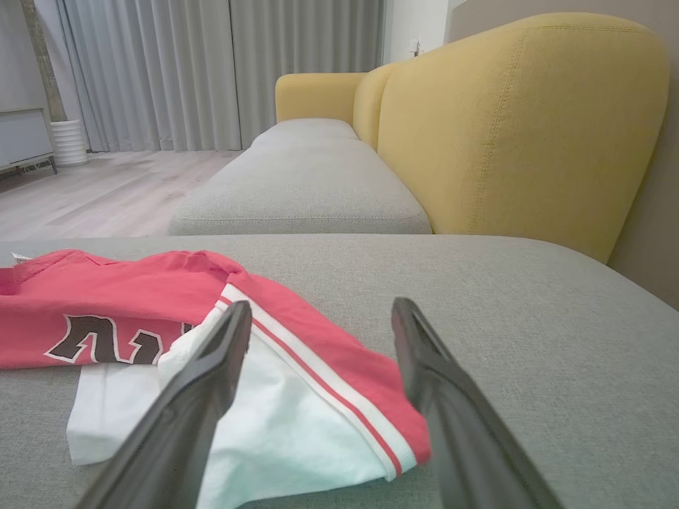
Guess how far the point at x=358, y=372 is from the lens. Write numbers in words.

twenty centimetres

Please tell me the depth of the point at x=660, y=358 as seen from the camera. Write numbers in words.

twenty-eight centimetres

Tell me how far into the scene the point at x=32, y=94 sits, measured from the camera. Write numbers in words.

two hundred eighty-five centimetres

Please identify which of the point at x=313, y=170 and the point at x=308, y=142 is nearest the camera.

the point at x=313, y=170

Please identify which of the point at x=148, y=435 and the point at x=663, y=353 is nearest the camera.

the point at x=148, y=435

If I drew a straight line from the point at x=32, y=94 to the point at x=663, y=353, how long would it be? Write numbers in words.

four hundred fourteen centimetres

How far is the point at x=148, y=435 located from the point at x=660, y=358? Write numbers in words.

thirty-six centimetres

